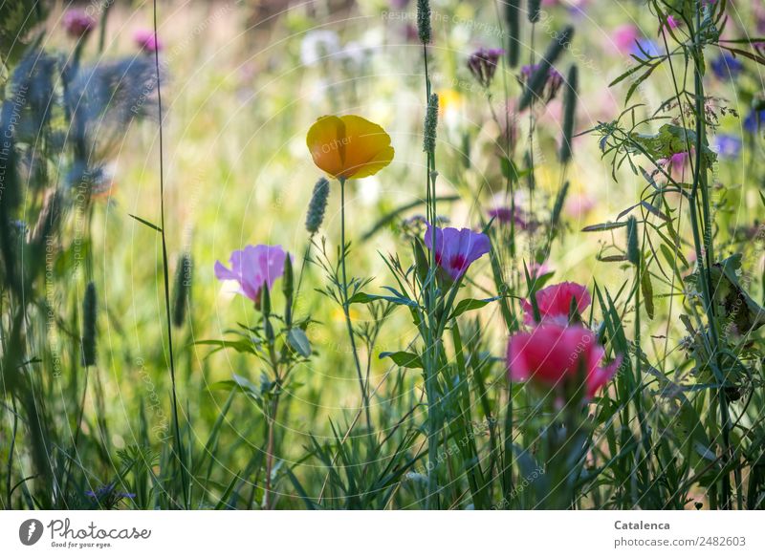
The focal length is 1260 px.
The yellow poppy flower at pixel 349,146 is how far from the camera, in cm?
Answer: 72.3 centimetres
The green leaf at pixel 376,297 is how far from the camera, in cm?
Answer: 67.8 centimetres
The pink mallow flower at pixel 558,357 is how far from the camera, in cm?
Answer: 60.4 centimetres
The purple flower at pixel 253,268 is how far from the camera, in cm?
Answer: 77.5 centimetres
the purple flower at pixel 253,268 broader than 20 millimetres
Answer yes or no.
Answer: yes
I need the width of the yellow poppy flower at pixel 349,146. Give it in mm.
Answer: 51 millimetres
